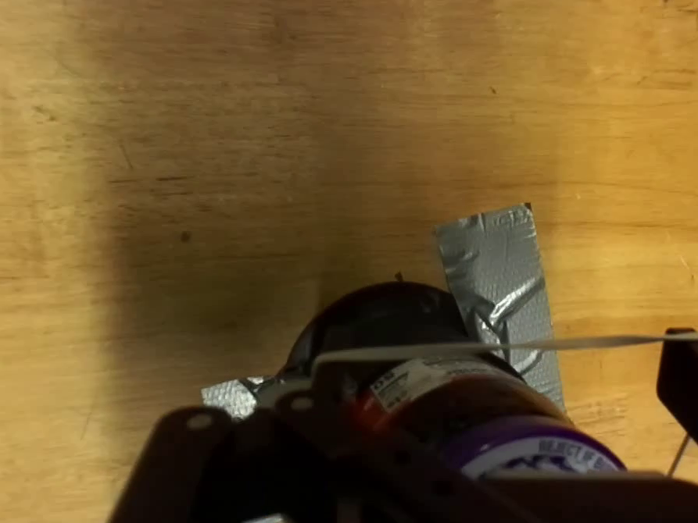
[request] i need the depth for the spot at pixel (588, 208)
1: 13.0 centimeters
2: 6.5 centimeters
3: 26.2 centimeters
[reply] 3
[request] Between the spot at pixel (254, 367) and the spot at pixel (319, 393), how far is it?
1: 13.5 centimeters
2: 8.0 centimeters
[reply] 1
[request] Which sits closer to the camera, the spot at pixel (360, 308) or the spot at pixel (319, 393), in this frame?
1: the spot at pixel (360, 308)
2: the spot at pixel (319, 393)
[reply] 2
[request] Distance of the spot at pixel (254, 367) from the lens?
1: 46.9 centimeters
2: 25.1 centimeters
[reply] 2
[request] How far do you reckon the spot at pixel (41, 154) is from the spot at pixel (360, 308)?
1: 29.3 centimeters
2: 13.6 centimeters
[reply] 2
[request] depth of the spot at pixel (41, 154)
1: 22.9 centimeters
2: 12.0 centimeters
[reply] 1
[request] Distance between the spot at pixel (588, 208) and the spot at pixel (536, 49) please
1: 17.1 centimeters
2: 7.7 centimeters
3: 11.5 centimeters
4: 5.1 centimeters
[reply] 2
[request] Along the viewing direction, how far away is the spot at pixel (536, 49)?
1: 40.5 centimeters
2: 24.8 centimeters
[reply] 2
